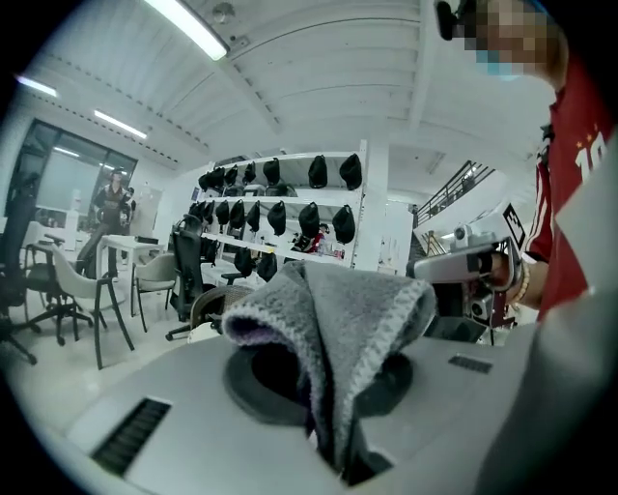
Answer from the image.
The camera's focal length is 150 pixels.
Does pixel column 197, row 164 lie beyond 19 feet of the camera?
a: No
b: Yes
a: No
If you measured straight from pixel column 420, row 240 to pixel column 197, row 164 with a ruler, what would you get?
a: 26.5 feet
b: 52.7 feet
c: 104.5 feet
a: 26.5 feet
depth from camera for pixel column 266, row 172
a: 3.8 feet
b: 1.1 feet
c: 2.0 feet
a: 3.8 feet
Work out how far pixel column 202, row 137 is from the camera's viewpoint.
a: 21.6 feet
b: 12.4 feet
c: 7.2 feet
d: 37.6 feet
c: 7.2 feet
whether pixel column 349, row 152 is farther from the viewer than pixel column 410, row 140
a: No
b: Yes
a: No
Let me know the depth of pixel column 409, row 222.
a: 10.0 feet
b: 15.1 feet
a: 10.0 feet
